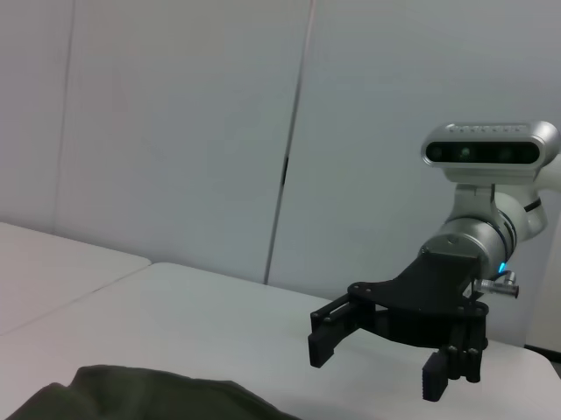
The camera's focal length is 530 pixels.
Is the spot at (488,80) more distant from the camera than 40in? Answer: No
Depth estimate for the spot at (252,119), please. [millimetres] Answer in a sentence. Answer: From the viewpoint of this photo, the spot at (252,119) is 781mm away.
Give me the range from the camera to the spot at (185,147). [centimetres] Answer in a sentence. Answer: The distance between the lens and the spot at (185,147) is 81.4cm.
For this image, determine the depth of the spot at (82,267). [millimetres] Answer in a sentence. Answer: From where the picture was taken, the spot at (82,267) is about 753mm away.
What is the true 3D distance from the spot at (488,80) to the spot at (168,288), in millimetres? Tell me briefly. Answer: Straight-line distance, the spot at (488,80) to the spot at (168,288): 500mm.
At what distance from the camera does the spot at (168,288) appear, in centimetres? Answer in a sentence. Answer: The distance between the lens and the spot at (168,288) is 72.5cm.
